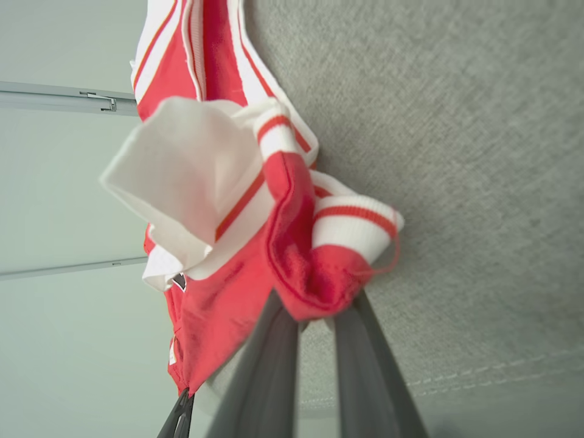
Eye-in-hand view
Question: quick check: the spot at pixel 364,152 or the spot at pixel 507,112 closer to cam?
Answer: The spot at pixel 507,112

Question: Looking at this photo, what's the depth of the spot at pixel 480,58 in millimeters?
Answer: 59 mm

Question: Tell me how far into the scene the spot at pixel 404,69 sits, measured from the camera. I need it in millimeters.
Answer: 74 mm

